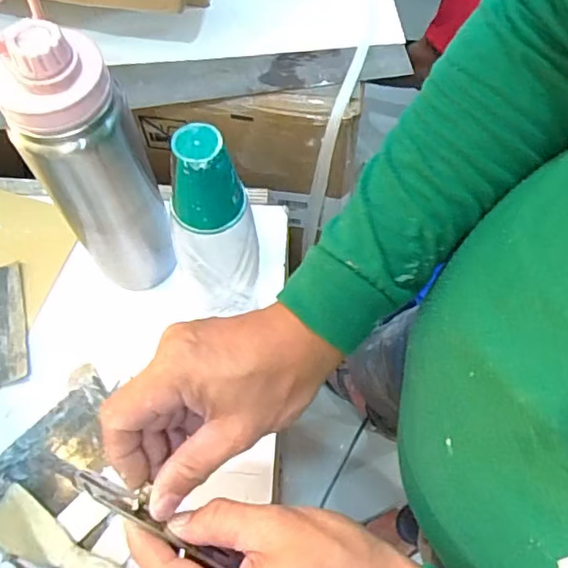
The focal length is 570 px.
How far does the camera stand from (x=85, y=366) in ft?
1.647

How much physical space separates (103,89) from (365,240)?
182mm

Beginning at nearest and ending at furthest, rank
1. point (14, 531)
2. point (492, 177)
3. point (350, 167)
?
1. point (492, 177)
2. point (14, 531)
3. point (350, 167)

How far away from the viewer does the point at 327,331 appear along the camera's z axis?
0.320m

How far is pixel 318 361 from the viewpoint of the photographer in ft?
1.054

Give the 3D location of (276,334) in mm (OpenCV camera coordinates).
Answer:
(-4, 28, 318)

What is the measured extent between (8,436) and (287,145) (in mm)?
386

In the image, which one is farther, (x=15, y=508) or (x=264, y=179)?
(x=264, y=179)

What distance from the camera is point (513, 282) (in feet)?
0.842

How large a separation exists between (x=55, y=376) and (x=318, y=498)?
0.804 meters

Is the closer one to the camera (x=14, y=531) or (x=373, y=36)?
(x=14, y=531)

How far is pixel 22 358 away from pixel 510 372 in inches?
16.39

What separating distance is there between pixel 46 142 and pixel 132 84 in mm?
250

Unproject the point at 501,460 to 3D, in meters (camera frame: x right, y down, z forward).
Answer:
(0.093, 0.075, 0.247)

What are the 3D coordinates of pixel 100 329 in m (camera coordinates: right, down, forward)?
(-0.164, 0.040, 0.512)

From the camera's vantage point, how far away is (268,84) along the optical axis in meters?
0.570

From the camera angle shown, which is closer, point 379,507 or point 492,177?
point 492,177

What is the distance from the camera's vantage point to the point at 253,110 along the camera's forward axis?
22.65 inches

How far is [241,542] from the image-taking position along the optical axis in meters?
0.301

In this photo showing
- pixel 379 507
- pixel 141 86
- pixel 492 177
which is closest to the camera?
pixel 492 177

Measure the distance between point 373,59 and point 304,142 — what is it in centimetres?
11.2

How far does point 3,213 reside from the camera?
56.3 centimetres

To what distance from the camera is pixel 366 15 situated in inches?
25.58
